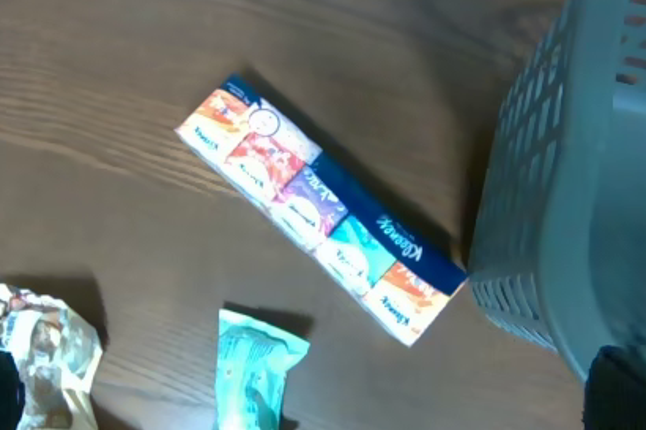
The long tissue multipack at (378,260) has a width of 73 mm.
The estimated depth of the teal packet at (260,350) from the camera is 424 mm.
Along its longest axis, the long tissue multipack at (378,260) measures 264 mm.
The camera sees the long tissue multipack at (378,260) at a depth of 410 mm.
